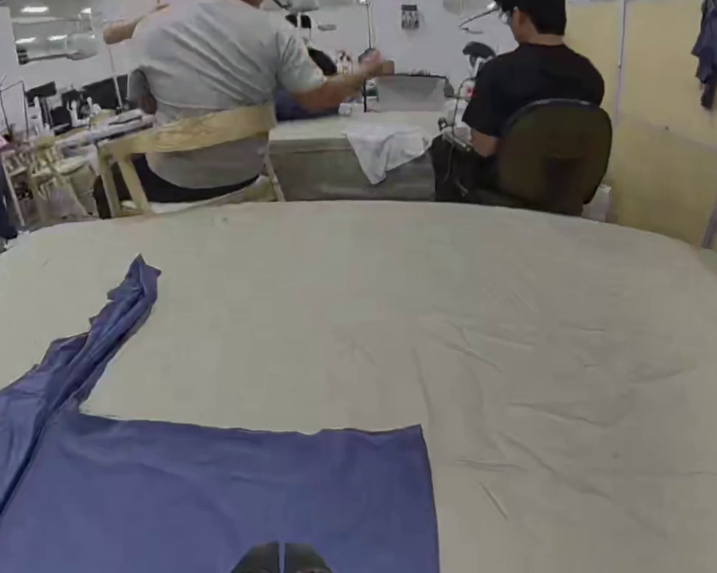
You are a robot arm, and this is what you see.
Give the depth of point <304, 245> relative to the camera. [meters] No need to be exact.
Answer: Approximately 0.76 meters.
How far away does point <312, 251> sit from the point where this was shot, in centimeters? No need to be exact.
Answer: It's 74 centimeters away.
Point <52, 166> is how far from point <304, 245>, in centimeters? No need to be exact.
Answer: Close to 291 centimeters.
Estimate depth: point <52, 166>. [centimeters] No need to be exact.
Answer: The depth is 251 centimeters.
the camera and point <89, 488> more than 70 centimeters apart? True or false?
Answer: False
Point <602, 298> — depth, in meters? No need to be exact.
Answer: Around 0.61 meters.
